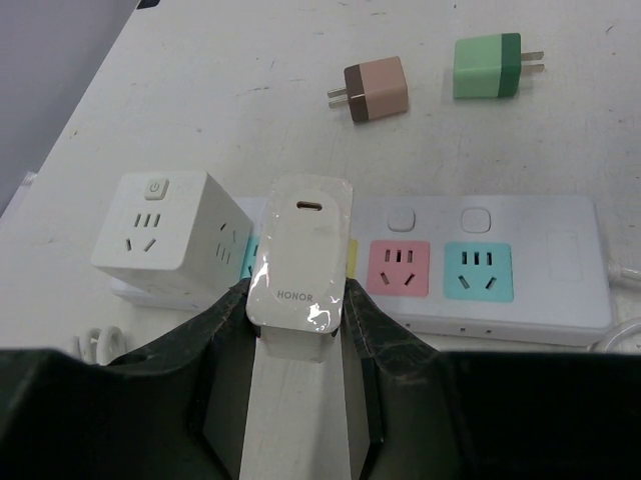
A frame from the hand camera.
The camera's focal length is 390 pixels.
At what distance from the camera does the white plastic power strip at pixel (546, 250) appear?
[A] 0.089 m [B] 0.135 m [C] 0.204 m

[C] 0.204 m

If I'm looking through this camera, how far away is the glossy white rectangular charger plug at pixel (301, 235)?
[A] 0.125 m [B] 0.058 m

[A] 0.125 m

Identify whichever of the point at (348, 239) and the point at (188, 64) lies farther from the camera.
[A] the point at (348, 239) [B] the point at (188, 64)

[B] the point at (188, 64)

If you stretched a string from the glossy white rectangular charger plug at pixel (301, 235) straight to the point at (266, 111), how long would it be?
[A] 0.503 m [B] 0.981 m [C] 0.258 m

[C] 0.258 m

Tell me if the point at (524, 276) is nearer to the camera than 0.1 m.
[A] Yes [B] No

[B] No

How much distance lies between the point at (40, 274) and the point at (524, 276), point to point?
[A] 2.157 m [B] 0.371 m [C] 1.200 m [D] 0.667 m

[B] 0.371 m

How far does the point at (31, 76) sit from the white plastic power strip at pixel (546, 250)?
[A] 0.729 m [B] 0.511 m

[B] 0.511 m

